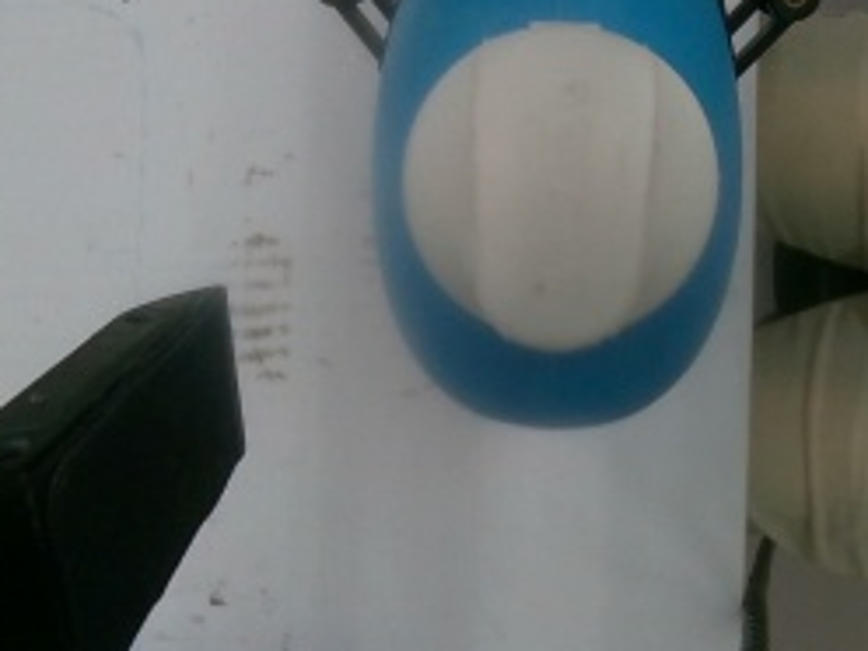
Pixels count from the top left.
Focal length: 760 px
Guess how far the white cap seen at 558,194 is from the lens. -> 0.077 m
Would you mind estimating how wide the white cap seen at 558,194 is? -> 0.034 m
